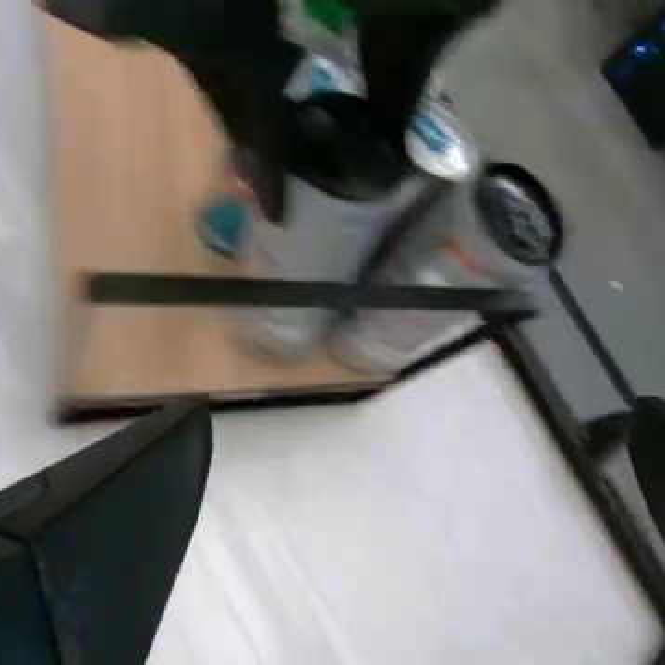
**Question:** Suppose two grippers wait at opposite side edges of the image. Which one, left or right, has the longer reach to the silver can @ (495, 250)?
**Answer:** Left

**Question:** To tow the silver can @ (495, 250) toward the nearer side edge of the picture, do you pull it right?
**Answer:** Yes

